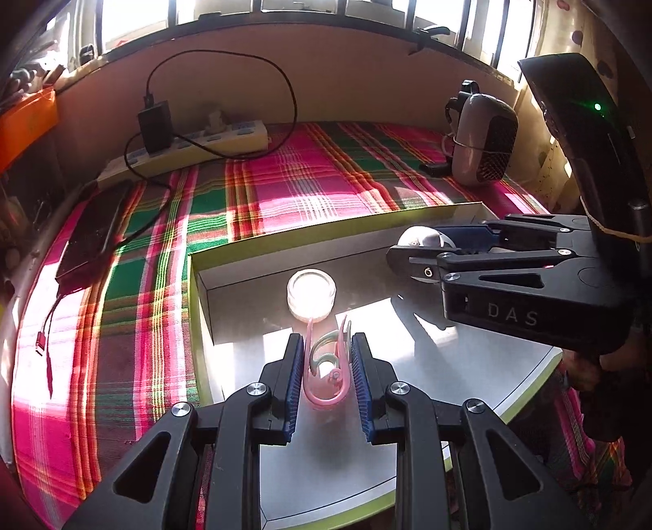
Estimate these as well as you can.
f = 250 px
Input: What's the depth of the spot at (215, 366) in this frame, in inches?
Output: Depth: 4.7 in.
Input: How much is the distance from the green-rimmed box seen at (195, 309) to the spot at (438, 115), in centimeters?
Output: roughly 59.5 cm
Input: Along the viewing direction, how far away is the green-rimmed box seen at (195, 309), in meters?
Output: 0.117 m.
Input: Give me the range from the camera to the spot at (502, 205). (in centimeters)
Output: Roughly 27.7 cm.
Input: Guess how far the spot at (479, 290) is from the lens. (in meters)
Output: The depth is 0.077 m.
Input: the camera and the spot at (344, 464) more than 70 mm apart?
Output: Yep.
